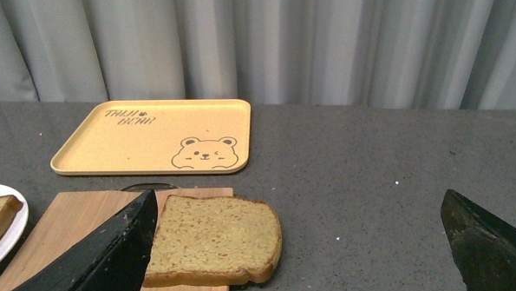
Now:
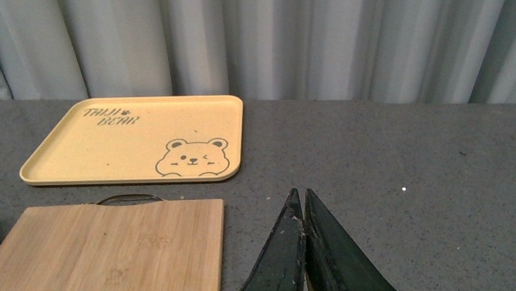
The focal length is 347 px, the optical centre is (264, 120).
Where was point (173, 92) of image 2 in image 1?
[186, 95]
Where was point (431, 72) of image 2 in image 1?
[425, 80]
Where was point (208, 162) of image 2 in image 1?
[219, 157]
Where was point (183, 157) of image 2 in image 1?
[196, 153]
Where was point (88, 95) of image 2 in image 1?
[108, 98]
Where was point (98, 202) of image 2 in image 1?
[121, 189]
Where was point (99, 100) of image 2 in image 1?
[118, 102]
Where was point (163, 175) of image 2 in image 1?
[178, 167]
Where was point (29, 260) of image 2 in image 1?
[63, 235]
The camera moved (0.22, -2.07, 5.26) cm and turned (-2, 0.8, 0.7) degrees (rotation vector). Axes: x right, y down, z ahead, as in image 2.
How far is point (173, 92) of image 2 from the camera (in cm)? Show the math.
Match in image 1: (186, 95)
Lens distortion: small
With the camera's turn undone = (186, 95) rotated by (2, -0.8, -0.7) degrees = (180, 84)
Disparity in y = 84 - 92 = -8 px, too small to triangulate
Depth by eye ~ 69.2 cm
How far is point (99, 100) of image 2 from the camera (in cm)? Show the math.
Match in image 1: (118, 102)
Lens distortion: small
With the camera's turn undone = (118, 102) rotated by (2, -0.8, -0.7) degrees = (112, 92)
Disparity in x = 112 - 99 = 13 px
Pixels from centre = 112 - 264 = -152 px
Depth = (focal length * move right - pixels from centre * move ahead) / disparity = (347 * 0.22 - (-152) * 5.26) / 13 = (76.34 - (-799.52)) / 13 = 875.86 / 13 = 67.4 cm
